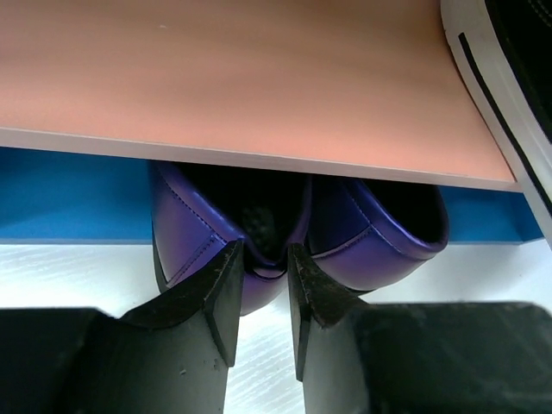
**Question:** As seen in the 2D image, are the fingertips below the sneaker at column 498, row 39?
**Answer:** Yes.

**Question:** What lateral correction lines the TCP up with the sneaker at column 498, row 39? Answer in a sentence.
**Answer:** To be in line with the sneaker at column 498, row 39, the fingertips should slide 4.7 inches right.

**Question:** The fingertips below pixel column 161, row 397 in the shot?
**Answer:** No.

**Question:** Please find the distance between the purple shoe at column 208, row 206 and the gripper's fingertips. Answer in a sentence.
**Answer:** The distance from the fingertips to the purple shoe at column 208, row 206 is 1.3 inches.

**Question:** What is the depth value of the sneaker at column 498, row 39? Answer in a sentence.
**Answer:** The sneaker at column 498, row 39 lies at roughly 6.8 inches from the camera.

